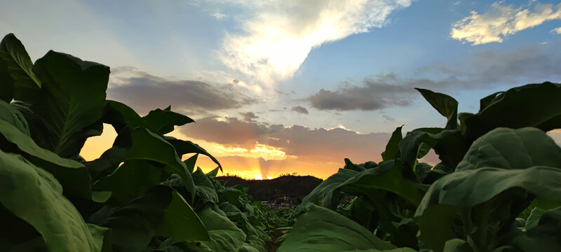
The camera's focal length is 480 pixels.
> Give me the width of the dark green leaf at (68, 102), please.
Maybe 0.7ft.
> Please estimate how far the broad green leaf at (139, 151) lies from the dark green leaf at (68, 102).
About 0.9ft, straight-line.
